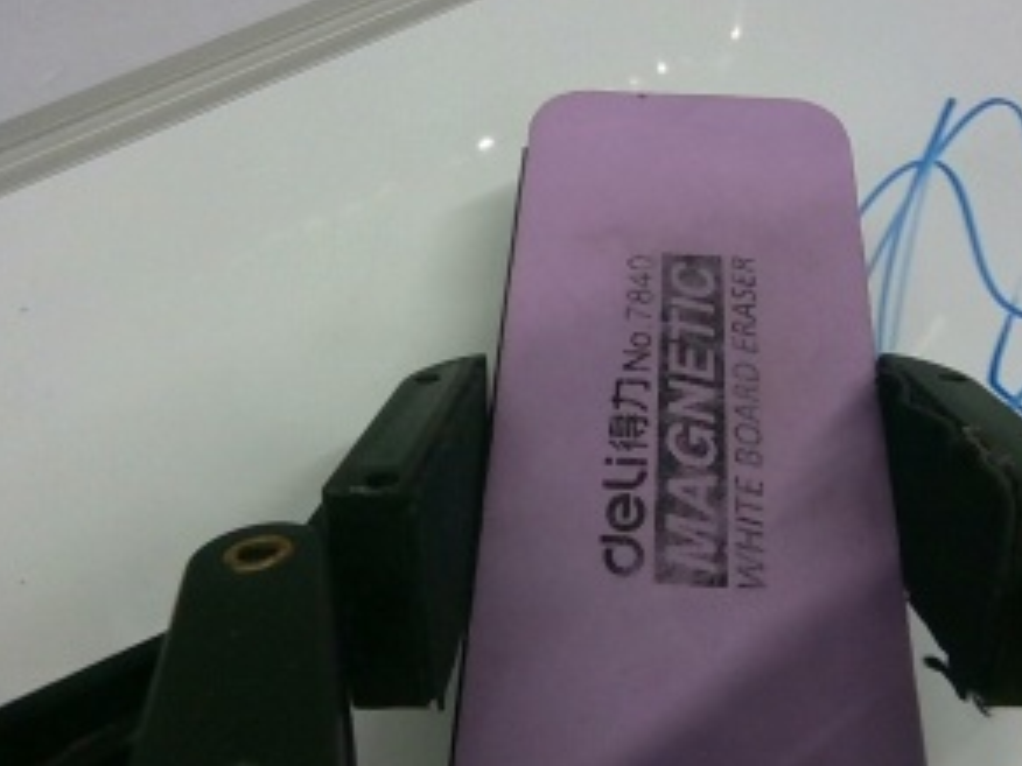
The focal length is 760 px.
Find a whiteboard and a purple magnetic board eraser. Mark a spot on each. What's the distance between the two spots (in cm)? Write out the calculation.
Whiteboard: at (152, 327), depth: about 13.5 cm
Purple magnetic board eraser: at (687, 659), depth: about 7.8 cm
Offset in the image plane: about 9.8 cm
Depth offset = 13.5 - 7.8 = 5.7 cm
Total distance = sqrt(offset in the image plane^2 + depth offset^2) = sqrt(9.8^2 + 5.7^2) = 11.3 cm
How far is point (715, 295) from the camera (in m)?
0.095
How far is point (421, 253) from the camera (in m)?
0.142
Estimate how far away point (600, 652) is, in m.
0.078
